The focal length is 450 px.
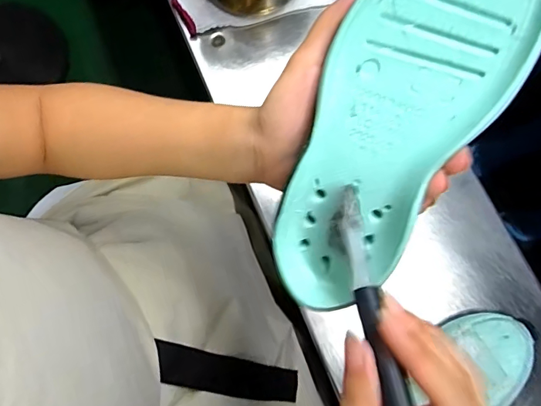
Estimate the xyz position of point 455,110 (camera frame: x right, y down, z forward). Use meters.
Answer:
(0.092, -0.047, 0.237)

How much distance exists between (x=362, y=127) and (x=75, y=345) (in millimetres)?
198

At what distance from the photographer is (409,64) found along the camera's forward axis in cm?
23.8

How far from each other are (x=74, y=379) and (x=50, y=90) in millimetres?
210

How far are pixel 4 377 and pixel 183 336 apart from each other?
0.742 ft

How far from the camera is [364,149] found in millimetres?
254

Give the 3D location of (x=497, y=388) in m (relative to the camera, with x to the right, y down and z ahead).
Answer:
(0.215, 0.176, 0.486)

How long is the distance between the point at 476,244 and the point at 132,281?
0.366 meters

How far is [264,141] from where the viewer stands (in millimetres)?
264

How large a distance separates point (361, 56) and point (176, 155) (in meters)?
0.134

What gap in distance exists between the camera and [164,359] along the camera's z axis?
37.2 cm

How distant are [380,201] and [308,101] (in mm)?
68

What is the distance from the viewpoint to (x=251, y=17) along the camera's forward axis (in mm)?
554

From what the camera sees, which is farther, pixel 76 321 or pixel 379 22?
pixel 76 321

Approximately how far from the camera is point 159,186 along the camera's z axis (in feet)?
1.776

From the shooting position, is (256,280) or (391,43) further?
(256,280)

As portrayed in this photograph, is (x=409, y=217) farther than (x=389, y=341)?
Yes

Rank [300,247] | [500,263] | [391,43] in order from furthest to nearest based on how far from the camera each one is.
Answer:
[500,263] > [300,247] > [391,43]

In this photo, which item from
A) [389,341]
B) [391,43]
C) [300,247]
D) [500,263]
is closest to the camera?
[389,341]

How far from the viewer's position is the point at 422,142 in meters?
0.244

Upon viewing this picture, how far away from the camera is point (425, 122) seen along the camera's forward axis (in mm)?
241

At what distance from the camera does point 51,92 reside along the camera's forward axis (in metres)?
0.318

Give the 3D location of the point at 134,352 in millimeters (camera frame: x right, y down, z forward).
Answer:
(-100, 108, 329)
